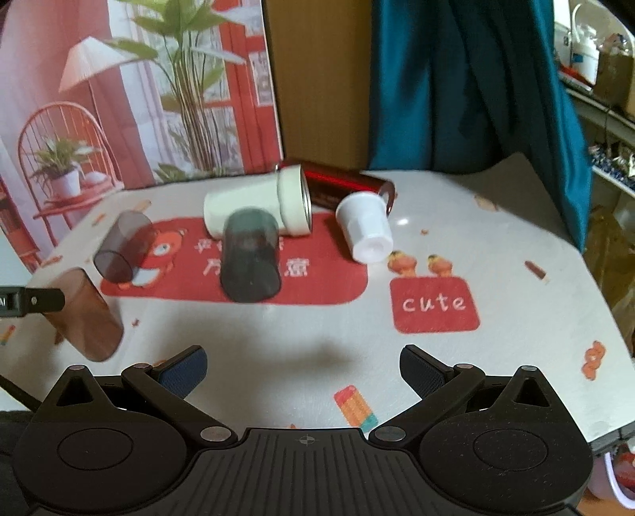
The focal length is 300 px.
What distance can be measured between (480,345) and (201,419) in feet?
0.853

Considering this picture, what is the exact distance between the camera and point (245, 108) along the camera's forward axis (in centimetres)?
62.4

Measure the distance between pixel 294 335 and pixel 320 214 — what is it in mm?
200

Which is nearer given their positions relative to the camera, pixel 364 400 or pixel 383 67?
pixel 364 400

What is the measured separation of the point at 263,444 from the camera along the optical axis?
53 mm

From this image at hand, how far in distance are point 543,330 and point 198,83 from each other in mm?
793

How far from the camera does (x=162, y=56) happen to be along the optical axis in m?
0.492

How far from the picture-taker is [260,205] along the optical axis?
0.331 meters

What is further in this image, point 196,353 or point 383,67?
point 383,67

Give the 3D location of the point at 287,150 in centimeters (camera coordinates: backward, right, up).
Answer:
(-70.0, -5.0, 32.2)

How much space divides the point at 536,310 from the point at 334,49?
0.528 m

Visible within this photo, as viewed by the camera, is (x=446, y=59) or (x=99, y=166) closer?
(x=446, y=59)

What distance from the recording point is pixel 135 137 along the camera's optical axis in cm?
62.9

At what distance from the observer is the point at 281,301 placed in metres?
0.304

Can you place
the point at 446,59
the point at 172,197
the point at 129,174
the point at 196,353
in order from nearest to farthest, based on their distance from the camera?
the point at 196,353
the point at 446,59
the point at 172,197
the point at 129,174

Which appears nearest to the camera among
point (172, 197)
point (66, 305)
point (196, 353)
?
point (196, 353)

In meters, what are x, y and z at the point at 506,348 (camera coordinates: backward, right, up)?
(-0.231, 0.191, -0.067)

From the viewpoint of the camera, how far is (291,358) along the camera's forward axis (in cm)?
25.5

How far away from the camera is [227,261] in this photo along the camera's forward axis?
27.3 cm

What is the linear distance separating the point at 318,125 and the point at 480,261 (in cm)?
44.4

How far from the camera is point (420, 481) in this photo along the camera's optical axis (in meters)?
0.041

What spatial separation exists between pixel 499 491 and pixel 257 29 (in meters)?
0.763

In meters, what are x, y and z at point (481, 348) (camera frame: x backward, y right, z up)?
(-0.236, 0.162, -0.066)
